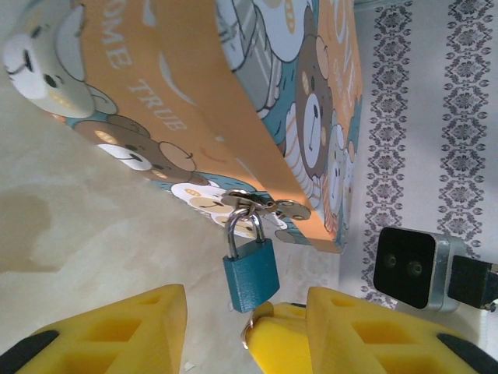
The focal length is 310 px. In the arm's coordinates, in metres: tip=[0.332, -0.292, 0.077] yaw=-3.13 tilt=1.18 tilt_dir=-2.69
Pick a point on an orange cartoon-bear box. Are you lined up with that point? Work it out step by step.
Orange cartoon-bear box: at (194, 101)
Going straight down, the gripper lands at: (105, 272)
Gap right in the picture ≈ -0.023 m, ignoring height (the point only appears right of the landing spot because of the viewpoint)
Gap up in the picture ≈ 0.055 m
Picture right, in the arm's axes = (cos(yaw), sin(yaw)) = (cos(-3.13), sin(-3.13)) = (-1.000, -0.012)
Picture up, in the arm's axes = (-sin(yaw), cos(yaw)) = (0.012, -1.000)
Move = gap right × picture right + gap up × picture up = -0.023 × (-1.000, -0.012) + 0.055 × (0.012, -1.000) = (0.024, -0.055) m
Target = tip + move = (0.332, -0.292) + (0.024, -0.055) = (0.356, -0.347) m
Distance to move = √(0.024² + (-0.055)²) = 0.060 m
Lined up (within 0.02 m)? 0.060 ≥ 0.02, so no
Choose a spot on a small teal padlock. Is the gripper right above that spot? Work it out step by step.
Small teal padlock: at (250, 273)
Going straight down, the gripper lands at: (105, 272)
Gap right in the picture ≈ 0.032 m
Gap up in the picture ≈ -0.002 m
Picture right, in the arm's axes = (cos(yaw), sin(yaw)) = (cos(-3.13), sin(-3.13)) = (-1.000, -0.012)
Picture up, in the arm's axes = (-sin(yaw), cos(yaw)) = (0.012, -1.000)
Move = gap right × picture right + gap up × picture up = 0.032 × (-1.000, -0.012) + (-0.002) × (0.012, -1.000) = (-0.032, 0.002) m
Target = tip + move = (0.332, -0.292) + (-0.032, 0.002) = (0.300, -0.290) m
Distance to move = √((-0.032)² + 0.002²) = 0.032 m
Lined up (within 0.02 m)? 0.032 ≥ 0.02, so no
